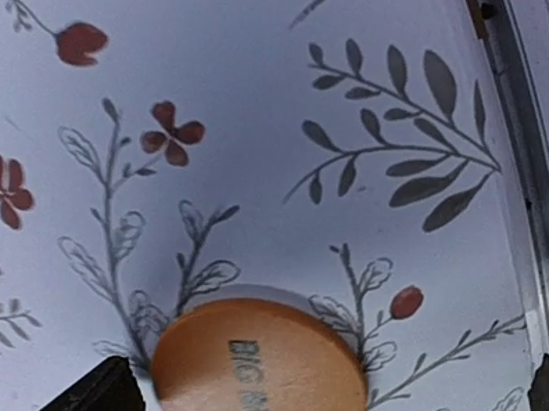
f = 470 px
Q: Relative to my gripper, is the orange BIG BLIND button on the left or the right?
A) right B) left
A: B
